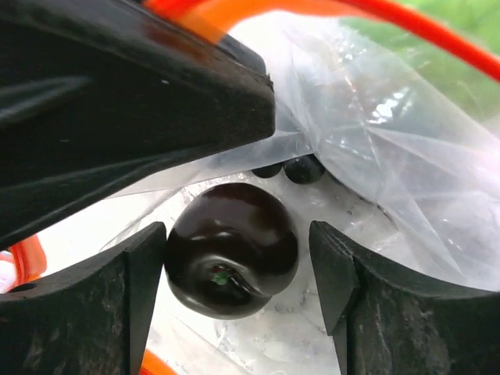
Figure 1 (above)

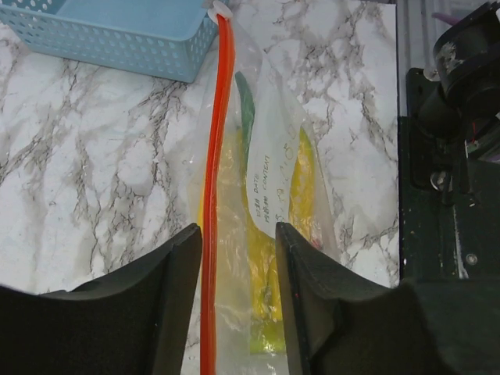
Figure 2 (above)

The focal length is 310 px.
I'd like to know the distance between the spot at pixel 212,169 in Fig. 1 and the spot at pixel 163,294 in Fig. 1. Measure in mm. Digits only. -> 97
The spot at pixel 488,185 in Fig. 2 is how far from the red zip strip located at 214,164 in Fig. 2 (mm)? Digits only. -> 389
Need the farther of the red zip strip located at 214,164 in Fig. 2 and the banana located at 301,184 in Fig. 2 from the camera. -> banana
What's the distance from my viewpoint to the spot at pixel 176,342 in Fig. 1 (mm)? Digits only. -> 205
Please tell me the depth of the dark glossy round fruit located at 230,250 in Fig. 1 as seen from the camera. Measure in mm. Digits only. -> 124
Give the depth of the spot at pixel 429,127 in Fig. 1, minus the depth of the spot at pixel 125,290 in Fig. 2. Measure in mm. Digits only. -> 76
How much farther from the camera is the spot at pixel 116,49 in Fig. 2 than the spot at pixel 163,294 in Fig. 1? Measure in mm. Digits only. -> 197
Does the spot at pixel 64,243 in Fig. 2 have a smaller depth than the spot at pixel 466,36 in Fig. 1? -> no
